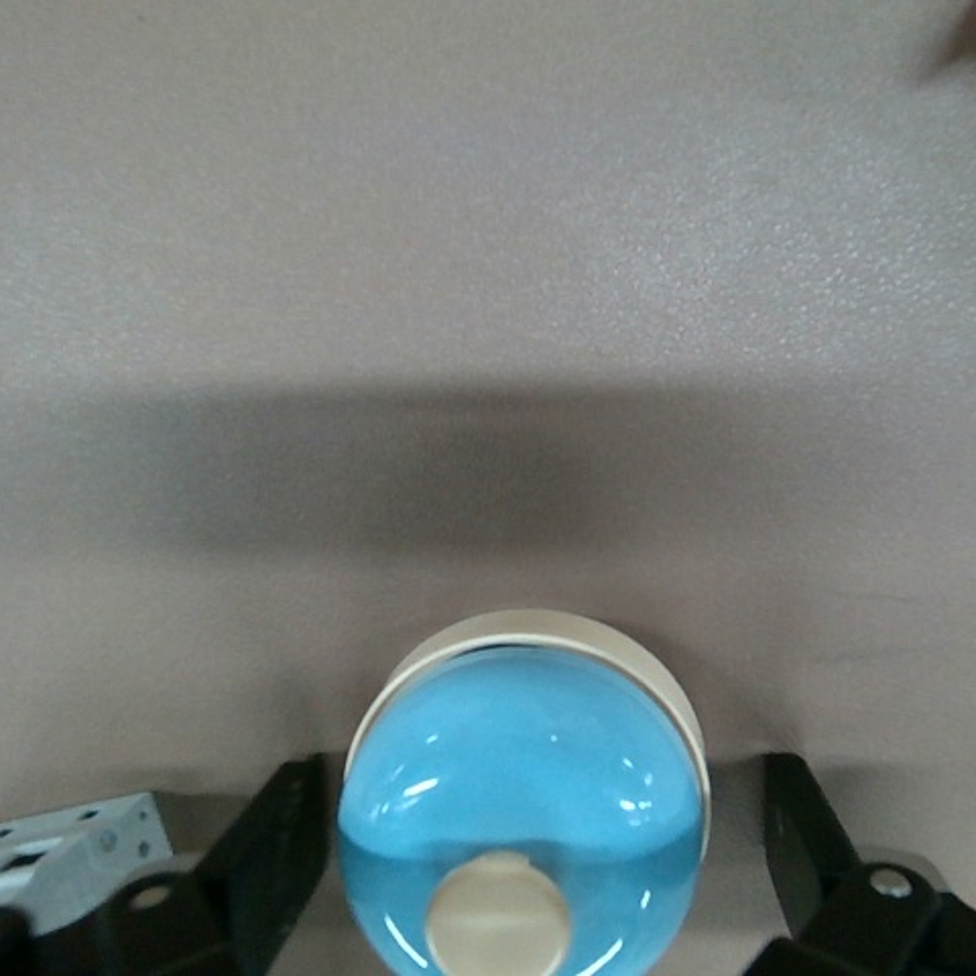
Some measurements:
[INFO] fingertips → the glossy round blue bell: 2in
